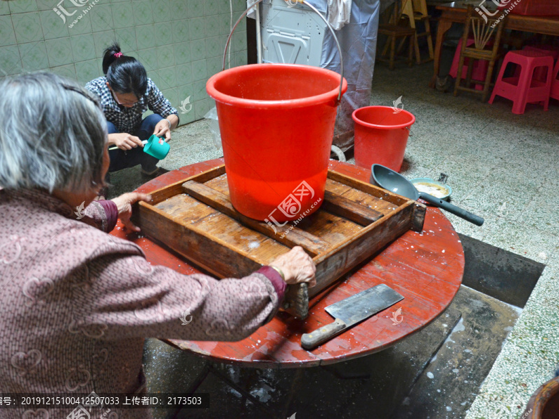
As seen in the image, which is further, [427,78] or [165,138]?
[427,78]

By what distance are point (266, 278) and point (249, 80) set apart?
916mm

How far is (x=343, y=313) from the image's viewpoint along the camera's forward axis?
132 centimetres

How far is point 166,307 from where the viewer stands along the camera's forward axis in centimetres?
102

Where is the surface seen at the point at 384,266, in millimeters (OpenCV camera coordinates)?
(380, 204, 1545)

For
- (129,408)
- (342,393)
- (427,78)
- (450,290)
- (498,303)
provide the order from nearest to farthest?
1. (129,408)
2. (450,290)
3. (342,393)
4. (498,303)
5. (427,78)

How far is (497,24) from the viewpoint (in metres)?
5.30

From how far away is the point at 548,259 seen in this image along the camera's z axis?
271 centimetres

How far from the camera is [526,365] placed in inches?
78.0

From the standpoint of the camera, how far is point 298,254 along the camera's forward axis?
1.28 m

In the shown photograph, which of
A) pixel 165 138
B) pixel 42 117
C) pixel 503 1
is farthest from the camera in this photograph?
pixel 503 1

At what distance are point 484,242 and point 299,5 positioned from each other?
7.73ft

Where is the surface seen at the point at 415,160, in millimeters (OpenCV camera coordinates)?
(1323, -476, 4177)

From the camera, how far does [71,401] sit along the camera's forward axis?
1.07 m

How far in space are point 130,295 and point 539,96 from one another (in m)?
5.88

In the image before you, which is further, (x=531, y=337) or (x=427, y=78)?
(x=427, y=78)

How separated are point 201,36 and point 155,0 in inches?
24.7

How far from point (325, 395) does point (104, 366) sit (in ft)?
4.13

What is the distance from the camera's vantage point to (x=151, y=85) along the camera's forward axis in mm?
3460

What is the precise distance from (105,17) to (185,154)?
1.38 m

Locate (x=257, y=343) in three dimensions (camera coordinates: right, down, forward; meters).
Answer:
(-0.06, 0.39, 1.25)

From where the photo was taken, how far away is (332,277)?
1406 millimetres
